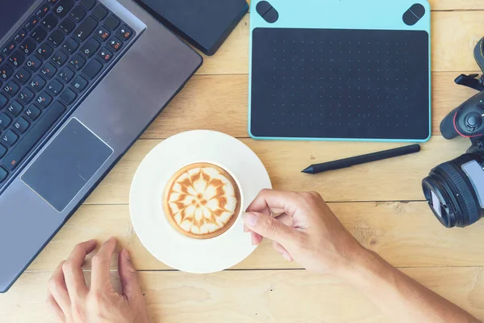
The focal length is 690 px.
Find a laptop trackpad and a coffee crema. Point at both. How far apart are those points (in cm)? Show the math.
Laptop trackpad: at (67, 165), depth ≈ 76.1 cm
Coffee crema: at (202, 201), depth ≈ 76.0 cm
Difference across the image ≈ 15.4 cm
Depth difference = 76.1 - 76.0 = 0.1 cm
Total distance = sqrt(difference across the image^2 + depth difference^2) = sqrt(15.4^2 + 0.1^2) = 15.4 cm
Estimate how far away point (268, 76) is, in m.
0.800
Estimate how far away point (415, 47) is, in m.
0.801
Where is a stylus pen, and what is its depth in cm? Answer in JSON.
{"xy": [362, 159], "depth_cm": 79.4}
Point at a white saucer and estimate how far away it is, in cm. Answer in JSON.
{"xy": [155, 190], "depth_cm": 77.5}
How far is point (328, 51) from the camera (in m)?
0.800
